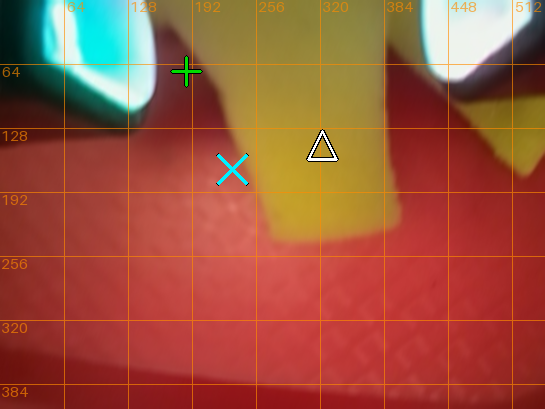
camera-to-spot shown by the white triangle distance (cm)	10
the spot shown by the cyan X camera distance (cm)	11
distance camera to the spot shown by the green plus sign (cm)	11
